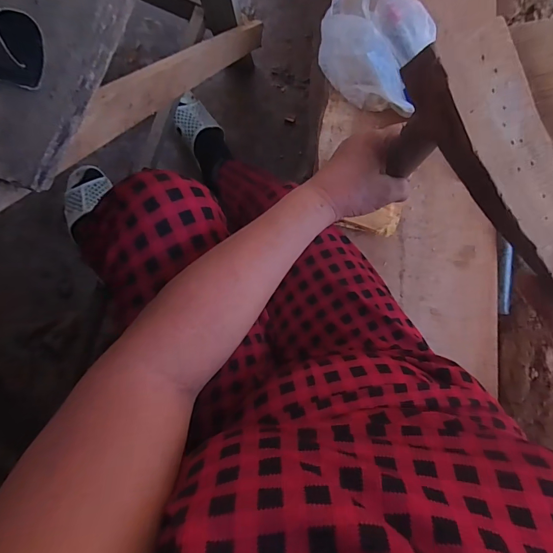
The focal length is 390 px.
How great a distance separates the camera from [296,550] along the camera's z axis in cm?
15.7

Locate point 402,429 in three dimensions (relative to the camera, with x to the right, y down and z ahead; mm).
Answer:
(79, 95, 239)

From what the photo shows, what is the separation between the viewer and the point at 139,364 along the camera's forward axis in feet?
0.789

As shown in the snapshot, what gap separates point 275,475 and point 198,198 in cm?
24.1

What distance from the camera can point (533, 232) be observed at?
24.9 cm

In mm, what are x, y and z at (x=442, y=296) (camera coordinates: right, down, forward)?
(238, 28, 540)

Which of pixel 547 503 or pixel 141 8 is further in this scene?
pixel 141 8

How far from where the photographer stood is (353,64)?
543 millimetres

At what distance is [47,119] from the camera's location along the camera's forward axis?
291 mm

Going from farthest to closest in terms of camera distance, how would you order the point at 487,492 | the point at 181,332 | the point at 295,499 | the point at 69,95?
the point at 69,95 > the point at 181,332 > the point at 487,492 > the point at 295,499

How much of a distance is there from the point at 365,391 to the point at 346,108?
0.455 metres

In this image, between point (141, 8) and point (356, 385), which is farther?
point (141, 8)

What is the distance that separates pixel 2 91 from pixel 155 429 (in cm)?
26.1

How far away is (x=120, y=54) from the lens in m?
0.924

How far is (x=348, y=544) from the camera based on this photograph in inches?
6.11

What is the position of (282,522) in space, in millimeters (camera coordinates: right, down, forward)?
(3, 101, 164)

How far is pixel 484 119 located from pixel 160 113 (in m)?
0.647

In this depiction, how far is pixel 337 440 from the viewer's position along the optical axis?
22.3 centimetres

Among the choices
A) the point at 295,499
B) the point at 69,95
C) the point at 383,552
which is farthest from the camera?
the point at 69,95

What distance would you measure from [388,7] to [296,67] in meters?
0.410

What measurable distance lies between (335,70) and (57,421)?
55.4 centimetres

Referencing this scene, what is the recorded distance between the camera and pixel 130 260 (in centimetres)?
33.2

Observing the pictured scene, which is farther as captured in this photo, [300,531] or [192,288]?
[192,288]
